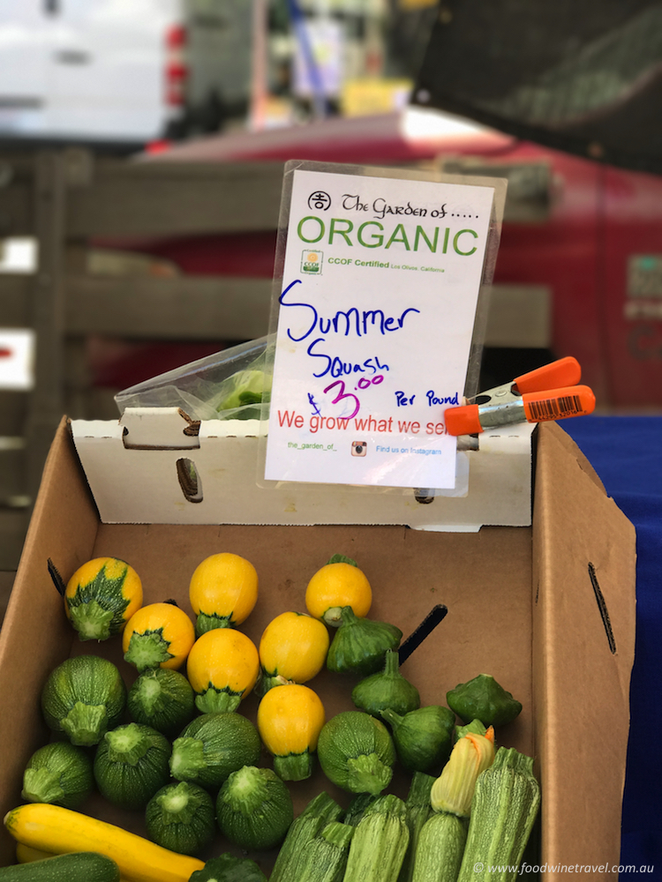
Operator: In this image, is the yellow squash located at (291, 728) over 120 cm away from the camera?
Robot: nope
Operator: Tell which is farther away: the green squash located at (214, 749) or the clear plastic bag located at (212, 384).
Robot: the clear plastic bag
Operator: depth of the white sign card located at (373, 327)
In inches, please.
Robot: 35.2 in
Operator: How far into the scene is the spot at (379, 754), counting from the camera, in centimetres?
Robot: 84.0 cm
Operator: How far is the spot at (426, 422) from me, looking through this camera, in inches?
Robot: 35.5 in
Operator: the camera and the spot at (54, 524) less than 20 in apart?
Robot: nope
